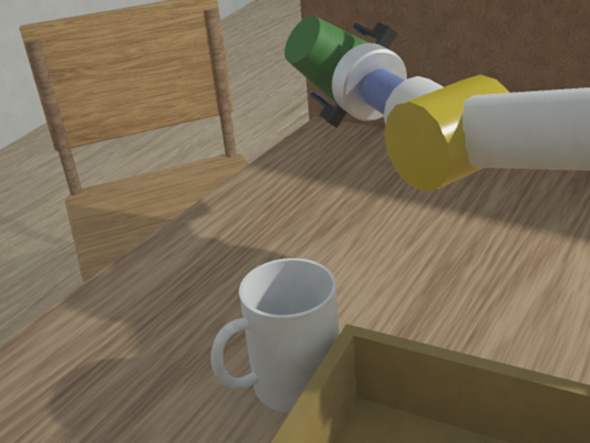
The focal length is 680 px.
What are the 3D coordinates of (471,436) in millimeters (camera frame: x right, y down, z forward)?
(146, 177, 560)

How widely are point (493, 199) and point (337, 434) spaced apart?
43.9 centimetres

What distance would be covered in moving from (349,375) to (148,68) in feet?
3.674

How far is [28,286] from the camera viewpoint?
2.088 meters

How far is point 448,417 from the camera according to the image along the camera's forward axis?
1.865ft

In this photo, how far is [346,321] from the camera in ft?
2.308

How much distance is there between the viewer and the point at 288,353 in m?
0.566

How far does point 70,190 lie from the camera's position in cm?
157.8

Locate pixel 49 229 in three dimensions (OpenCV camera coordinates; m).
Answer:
(-0.855, 0.029, 2.374)

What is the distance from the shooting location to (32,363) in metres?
0.688

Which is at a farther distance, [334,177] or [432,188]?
[334,177]

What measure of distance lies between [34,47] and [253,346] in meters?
1.066

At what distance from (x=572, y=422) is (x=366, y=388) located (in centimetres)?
16.9

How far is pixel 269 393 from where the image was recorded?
1.969ft

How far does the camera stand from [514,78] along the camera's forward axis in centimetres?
94.8

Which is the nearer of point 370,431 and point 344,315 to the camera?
point 370,431

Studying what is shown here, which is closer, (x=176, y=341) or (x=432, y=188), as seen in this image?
(x=432, y=188)
